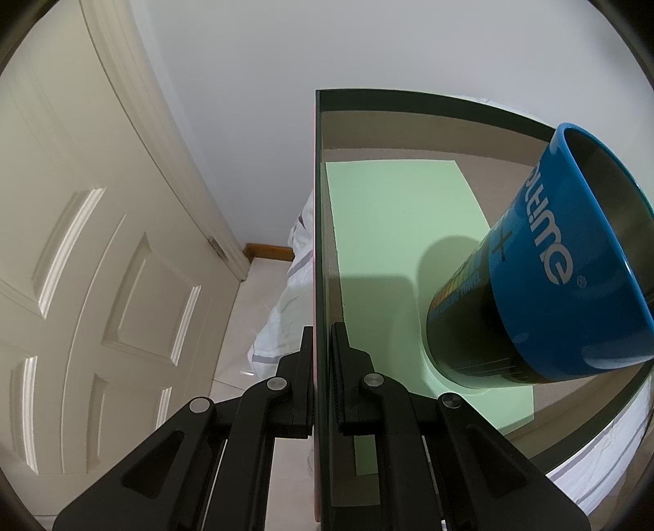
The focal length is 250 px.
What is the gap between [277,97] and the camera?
496mm

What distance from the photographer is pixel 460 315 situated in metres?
0.104

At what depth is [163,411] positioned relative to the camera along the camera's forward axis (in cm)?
64.7

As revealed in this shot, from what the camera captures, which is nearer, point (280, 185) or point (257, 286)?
point (280, 185)

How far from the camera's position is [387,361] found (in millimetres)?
142

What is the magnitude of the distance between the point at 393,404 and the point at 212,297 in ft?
3.303

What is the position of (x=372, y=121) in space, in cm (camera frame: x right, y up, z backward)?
(5.0, 14.7, -20.7)

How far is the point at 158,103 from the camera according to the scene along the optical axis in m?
0.476

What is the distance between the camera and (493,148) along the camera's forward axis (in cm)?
20.3

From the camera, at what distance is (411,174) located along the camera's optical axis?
20.0 centimetres

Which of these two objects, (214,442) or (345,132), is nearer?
(214,442)

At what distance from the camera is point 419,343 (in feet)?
0.475

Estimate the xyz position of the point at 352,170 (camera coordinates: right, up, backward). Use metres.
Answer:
(0.027, 0.090, -0.207)

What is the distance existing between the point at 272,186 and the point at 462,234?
73.4 cm

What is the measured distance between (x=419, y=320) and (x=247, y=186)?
0.806m

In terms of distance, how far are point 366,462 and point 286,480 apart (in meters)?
0.916

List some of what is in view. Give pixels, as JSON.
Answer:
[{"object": "box", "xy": [323, 262]}]

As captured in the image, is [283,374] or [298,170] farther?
[298,170]
